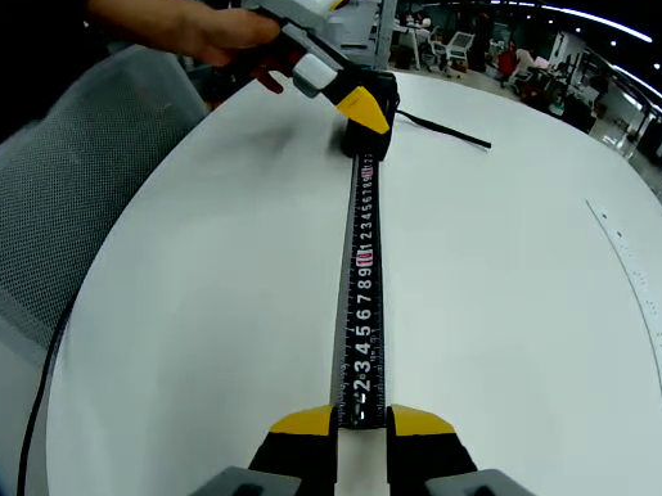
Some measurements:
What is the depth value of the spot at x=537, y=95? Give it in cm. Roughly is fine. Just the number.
269
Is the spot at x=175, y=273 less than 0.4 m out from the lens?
yes
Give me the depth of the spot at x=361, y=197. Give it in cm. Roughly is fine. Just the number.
22
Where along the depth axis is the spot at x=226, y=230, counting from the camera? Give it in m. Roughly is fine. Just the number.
0.21
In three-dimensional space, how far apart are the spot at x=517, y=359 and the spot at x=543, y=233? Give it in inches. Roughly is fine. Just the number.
6
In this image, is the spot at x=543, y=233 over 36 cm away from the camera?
no
